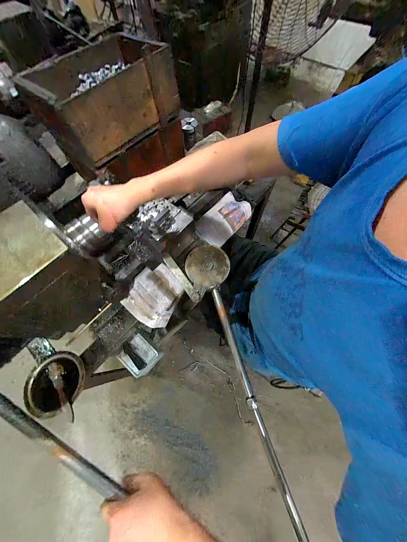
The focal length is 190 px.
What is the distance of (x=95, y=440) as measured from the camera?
3.247ft

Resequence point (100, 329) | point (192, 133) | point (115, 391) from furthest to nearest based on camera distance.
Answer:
point (115, 391) → point (192, 133) → point (100, 329)

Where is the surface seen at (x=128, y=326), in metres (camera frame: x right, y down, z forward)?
(-0.221, 0.165, 0.561)

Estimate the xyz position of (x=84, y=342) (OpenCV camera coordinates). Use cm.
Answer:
(-32.2, 19.4, 51.2)

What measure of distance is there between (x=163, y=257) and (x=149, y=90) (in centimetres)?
49.2

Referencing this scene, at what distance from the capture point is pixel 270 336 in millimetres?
436

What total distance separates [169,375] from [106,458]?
46.5 cm

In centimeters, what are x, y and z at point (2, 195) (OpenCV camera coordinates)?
(-47.6, -17.9, 44.7)

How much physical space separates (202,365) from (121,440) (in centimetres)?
56.6

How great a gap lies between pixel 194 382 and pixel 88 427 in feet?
1.937

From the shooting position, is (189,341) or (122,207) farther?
(189,341)

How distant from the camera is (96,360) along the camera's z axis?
1.685 feet

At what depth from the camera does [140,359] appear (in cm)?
55.9

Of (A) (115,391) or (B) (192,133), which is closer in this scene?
(B) (192,133)

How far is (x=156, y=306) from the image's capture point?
58.1cm

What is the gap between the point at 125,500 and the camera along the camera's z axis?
0.828ft

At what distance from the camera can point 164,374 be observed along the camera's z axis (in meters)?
1.204

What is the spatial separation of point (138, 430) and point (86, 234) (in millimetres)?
1168

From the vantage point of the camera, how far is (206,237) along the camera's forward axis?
649mm

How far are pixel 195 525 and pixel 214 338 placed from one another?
1.017 meters

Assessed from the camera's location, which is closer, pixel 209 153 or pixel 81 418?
pixel 209 153

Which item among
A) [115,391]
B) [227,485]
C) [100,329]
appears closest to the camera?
[100,329]

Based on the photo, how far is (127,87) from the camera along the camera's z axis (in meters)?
0.489
